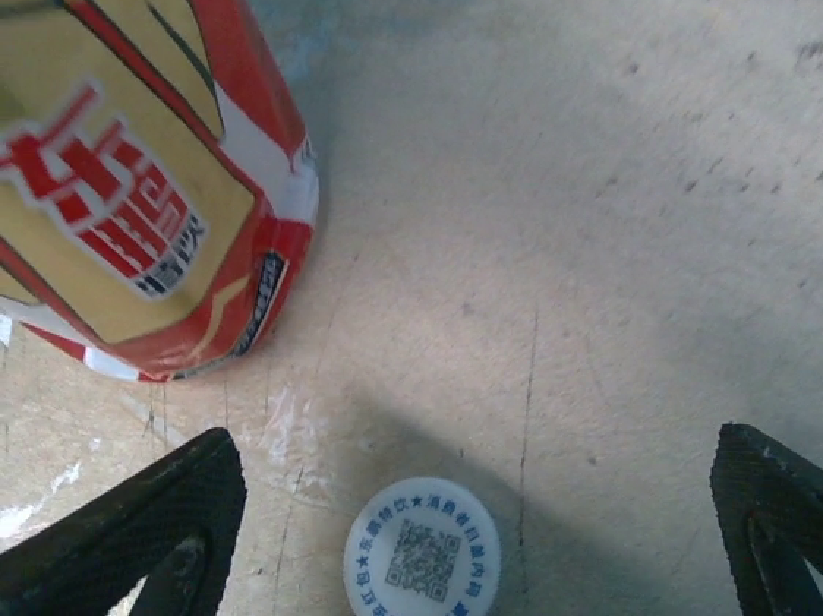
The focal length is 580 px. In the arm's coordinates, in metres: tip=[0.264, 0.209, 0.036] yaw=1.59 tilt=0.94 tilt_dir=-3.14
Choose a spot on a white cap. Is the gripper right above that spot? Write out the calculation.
White cap: at (425, 546)
Going straight down, the gripper lands at: (476, 475)
Offset right in the image ≈ -0.010 m
Offset up in the image ≈ -0.014 m
Image right, in the arm's axes = (cos(yaw), sin(yaw)) = (cos(1.59), sin(1.59)) = (-0.019, 1.000)
Image up, in the arm's axes = (-sin(yaw), cos(yaw)) = (-1.000, -0.019)
Move = offset right × image right + offset up × image up = -0.010 × (-0.019, 1.000) + (-0.014) × (-1.000, -0.019) = (0.014, -0.010) m
Goal = tip + move = (0.264, 0.209) + (0.014, -0.010) = (0.278, 0.199) m
Length of the move = √(0.014² + (-0.010)²) = 0.017 m
Lined up (within 0.02 m)? 0.017 < 0.02, so yes
